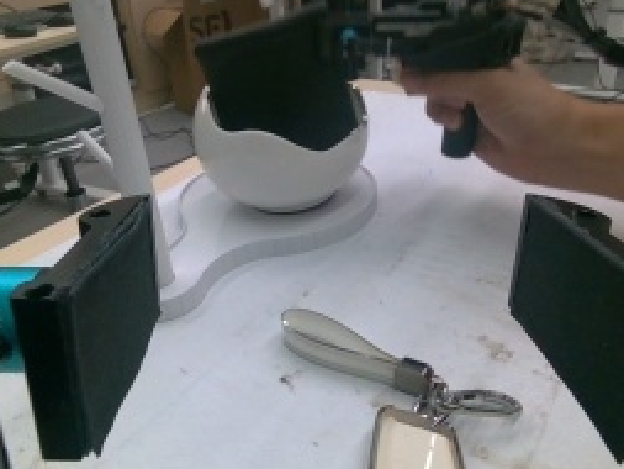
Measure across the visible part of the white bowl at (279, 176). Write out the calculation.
Physical size ≈ 12.3 cm
Edge pixels: (197, 149), (364, 154)
Size in the image = √((364 - 197)² + (154 - 149)²) = 167 px
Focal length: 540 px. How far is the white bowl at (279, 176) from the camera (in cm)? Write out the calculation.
Depth = focal length · physical size / size in the image = 540 · 12.3 / 167 = 39.8 cm
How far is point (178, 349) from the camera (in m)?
0.312
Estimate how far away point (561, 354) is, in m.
0.089
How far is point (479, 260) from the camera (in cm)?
36.6
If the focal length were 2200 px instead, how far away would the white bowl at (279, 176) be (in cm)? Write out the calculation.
Depth = focal length · physical size / size in the image = 2200 · 12.3 / 167 = 162.0 cm
